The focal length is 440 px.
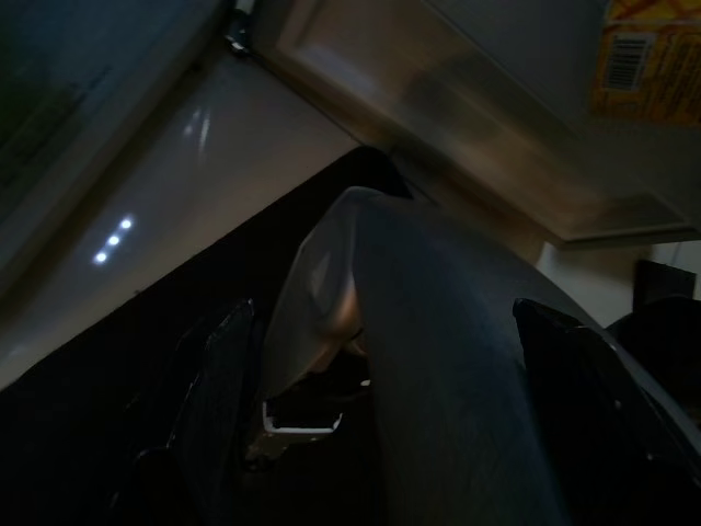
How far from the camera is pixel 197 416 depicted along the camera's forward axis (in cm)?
7.5

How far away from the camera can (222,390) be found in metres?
0.09

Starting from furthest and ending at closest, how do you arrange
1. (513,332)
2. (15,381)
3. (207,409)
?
(15,381) → (513,332) → (207,409)

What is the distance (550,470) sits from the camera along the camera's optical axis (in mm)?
80

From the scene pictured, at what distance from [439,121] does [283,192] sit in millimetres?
189

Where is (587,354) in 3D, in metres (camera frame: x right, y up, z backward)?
(0.044, -0.017, -0.080)

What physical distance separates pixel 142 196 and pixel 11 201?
14.4 centimetres

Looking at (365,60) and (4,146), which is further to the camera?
(365,60)

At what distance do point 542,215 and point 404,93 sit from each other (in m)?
0.26

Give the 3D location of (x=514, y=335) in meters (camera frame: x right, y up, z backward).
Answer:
(0.040, -0.018, -0.109)

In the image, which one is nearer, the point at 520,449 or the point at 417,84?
the point at 520,449

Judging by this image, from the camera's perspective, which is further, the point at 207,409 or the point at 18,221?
the point at 18,221

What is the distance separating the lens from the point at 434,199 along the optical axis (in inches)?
22.18

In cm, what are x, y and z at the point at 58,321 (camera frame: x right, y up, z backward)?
(-25.7, -5.1, -38.1)

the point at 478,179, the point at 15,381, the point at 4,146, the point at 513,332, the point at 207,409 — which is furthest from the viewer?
the point at 478,179

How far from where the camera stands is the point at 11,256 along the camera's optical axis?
0.31 metres

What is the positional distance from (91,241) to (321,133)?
0.27 m

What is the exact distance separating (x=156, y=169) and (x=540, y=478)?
1.449 feet

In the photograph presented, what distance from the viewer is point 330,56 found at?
0.44 m

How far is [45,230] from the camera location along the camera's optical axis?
1.106ft

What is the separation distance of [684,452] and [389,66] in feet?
1.41

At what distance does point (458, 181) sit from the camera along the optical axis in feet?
1.83

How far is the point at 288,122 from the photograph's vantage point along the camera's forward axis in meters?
0.50
